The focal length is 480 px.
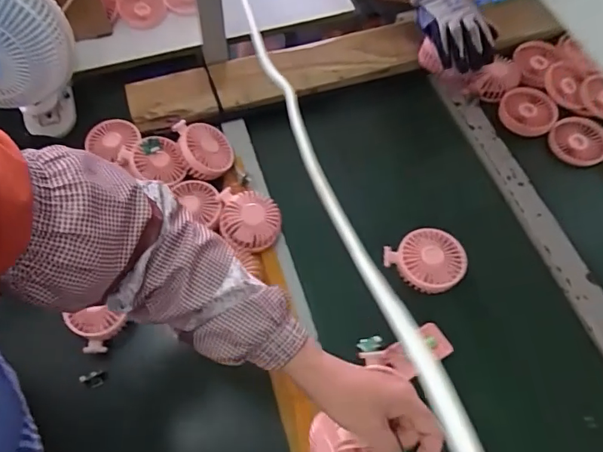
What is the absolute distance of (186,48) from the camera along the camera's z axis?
866mm

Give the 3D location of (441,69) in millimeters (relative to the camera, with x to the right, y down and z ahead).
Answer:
(235, -267, 849)

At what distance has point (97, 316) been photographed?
2.034ft

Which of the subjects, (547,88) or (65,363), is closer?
(65,363)

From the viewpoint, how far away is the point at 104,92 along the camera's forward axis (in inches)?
33.20

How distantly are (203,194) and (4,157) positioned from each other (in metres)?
0.466

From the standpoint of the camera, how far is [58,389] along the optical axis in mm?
753

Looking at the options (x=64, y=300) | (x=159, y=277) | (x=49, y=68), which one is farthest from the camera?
(x=49, y=68)

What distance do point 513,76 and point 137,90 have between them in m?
0.670

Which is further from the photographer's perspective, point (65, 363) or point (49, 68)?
point (65, 363)

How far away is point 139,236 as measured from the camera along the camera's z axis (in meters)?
0.373

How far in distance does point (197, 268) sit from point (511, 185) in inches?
23.86

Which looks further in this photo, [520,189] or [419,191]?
[419,191]

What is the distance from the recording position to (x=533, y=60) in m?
0.945

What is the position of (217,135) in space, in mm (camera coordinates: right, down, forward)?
(-138, -147, 771)

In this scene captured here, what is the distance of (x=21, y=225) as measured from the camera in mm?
262

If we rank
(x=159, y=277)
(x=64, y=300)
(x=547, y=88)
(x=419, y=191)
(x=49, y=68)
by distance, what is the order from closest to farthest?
(x=64, y=300) → (x=159, y=277) → (x=49, y=68) → (x=547, y=88) → (x=419, y=191)

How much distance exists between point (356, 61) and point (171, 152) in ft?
1.217

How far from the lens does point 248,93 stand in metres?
0.824

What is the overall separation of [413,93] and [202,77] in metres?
0.388

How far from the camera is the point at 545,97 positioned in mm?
889

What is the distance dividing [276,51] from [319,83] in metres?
0.107

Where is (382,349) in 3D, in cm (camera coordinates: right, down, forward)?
(10.5, 16.4, 66.1)
